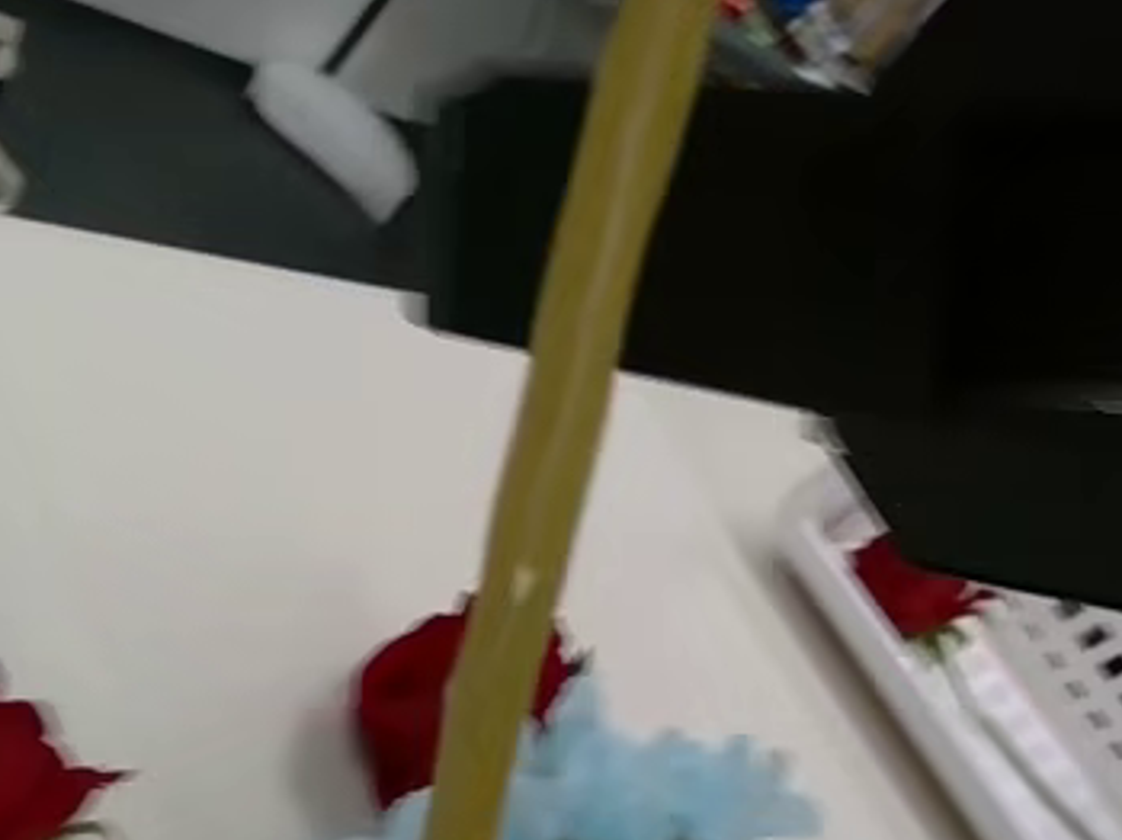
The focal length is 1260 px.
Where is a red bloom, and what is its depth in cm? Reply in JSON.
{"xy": [912, 601], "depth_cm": 77.5}
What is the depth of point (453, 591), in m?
0.56
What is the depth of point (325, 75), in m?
2.66
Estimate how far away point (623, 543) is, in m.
0.70
